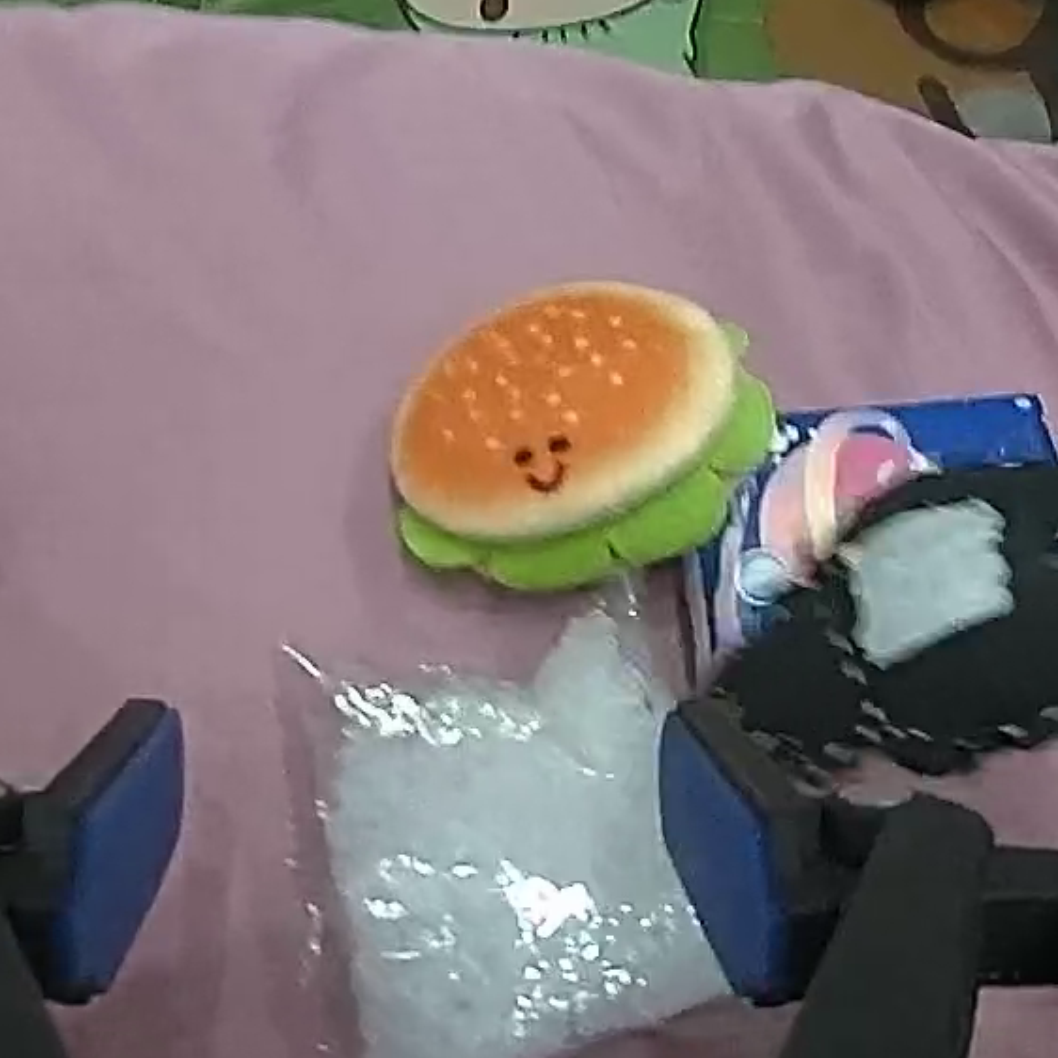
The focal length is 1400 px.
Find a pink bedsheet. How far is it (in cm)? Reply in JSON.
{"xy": [132, 275], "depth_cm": 24.3}
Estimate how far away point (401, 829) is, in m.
0.18
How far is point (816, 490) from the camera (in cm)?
22.0
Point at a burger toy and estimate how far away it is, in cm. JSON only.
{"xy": [582, 437], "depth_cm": 20.3}
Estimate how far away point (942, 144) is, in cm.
27.4
